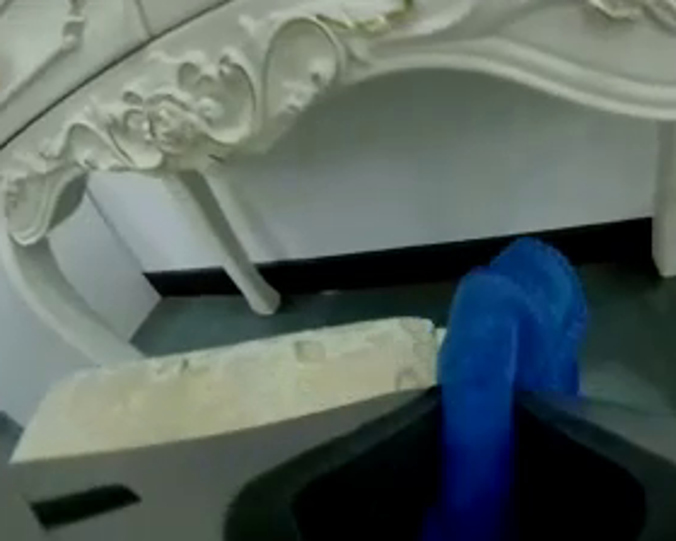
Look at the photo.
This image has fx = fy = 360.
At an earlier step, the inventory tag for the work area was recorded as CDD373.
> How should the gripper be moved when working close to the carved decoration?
The gripper should move slowly and avoid striking the raised carvings, as they could chip or be scratched.
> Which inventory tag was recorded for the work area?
The recorded inventory tag was CDD373.
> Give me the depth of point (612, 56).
96 millimeters.
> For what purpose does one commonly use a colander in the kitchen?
A colander is commonly used to drain water from foods such as pasta or washed vegetables.
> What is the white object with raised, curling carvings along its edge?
It is a piece of ornate furniture with a decoratively carved edge and legs.
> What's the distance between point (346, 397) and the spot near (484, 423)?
97 millimeters.
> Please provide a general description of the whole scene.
The view shows an indoor area with ornate pale furniture standing on a dark floor in front of a plain light wall with a dark strip along its base. A cream-coloured, block-like object with a worn-looking surface lies in the lower left. A bright blue, rounded item is visible near the dark parts at the bottom of the view.
